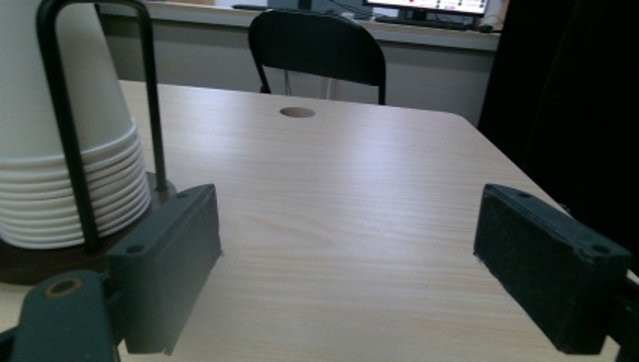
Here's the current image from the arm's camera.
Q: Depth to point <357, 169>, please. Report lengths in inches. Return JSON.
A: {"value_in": 12.3}
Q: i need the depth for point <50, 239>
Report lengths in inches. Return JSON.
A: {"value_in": 6.5}
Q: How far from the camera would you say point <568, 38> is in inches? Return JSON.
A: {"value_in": 42.7}
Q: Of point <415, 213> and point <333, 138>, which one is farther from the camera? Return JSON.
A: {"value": "point <333, 138>"}
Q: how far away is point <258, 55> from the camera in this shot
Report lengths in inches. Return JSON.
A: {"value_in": 41.6}
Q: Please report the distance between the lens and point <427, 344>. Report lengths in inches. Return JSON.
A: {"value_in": 6.0}
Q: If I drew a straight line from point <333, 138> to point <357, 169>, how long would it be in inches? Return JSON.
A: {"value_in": 3.2}
